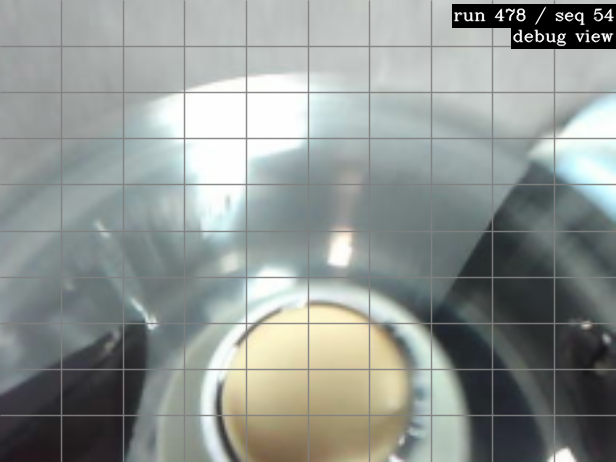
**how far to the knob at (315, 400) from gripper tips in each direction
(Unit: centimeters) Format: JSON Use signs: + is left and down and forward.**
{"left_cm": 0.9, "down_cm": 2.1, "forward_cm": 1.1}

